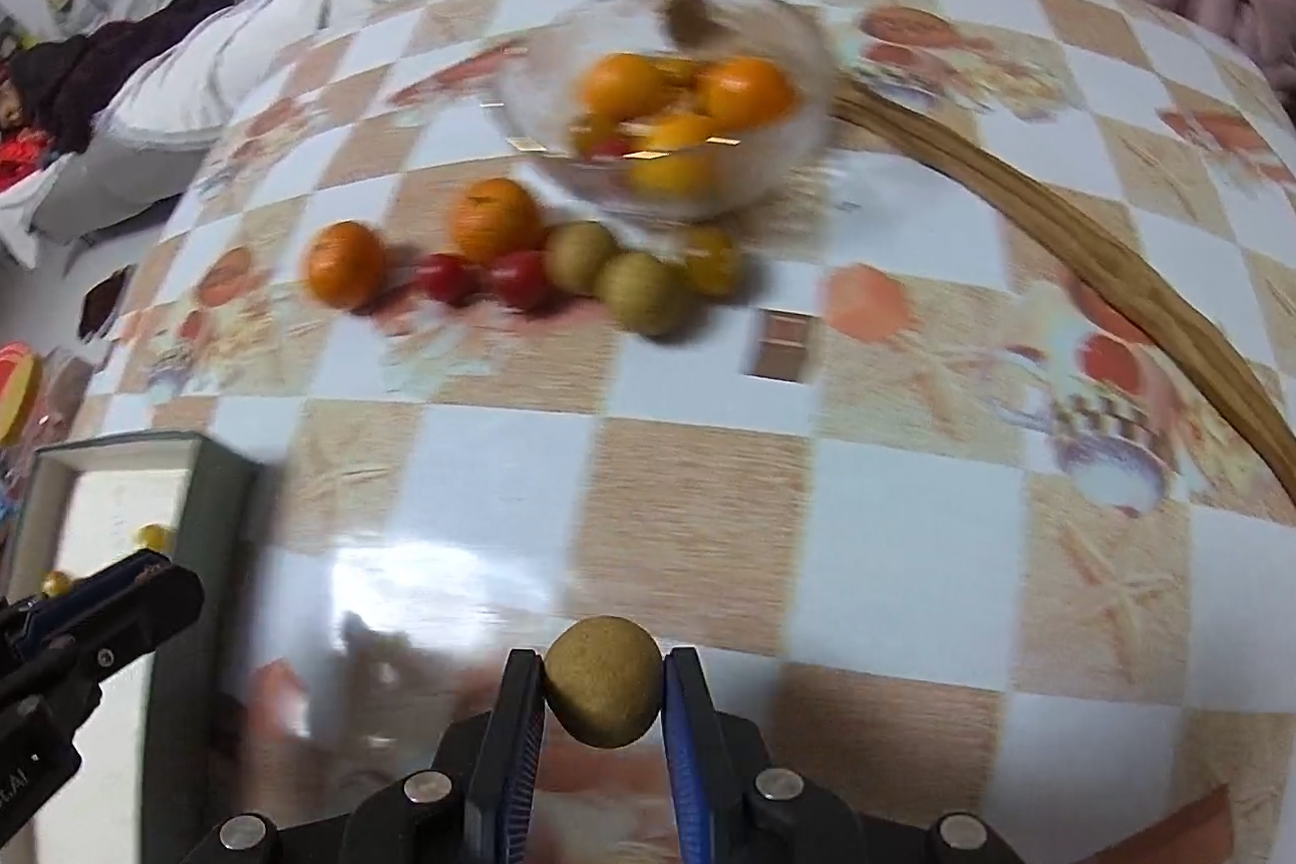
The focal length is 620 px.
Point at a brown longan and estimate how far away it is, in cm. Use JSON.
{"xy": [602, 683], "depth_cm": 10.9}
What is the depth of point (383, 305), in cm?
23.6
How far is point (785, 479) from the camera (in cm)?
16.9
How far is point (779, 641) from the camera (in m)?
0.157
